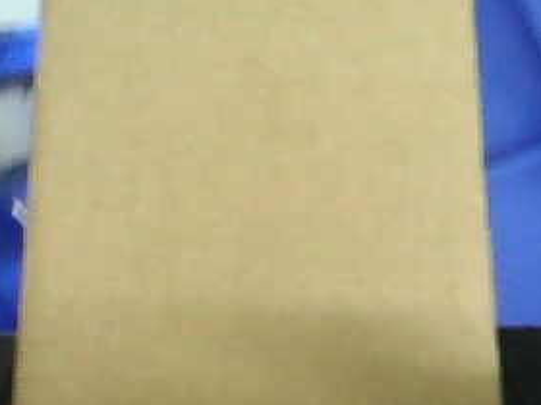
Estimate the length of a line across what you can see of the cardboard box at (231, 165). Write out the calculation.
Real size ≈ 4.7 cm
Edges: (33, 165), (482, 165)
Size in the image = 482 − 33 = 449 px
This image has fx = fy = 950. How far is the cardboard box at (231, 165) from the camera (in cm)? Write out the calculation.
Depth = focal length × real size ÷ size in the image = 950 × 4.7 ÷ 449 = 9.9 cm
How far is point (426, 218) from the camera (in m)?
0.098
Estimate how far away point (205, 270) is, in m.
0.095
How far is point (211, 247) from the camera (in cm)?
9.5
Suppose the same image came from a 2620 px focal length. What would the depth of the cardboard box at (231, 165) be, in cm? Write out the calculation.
Depth = focal length × real size ÷ size in the image = 2620 × 4.7 ÷ 449 = 27.4 cm
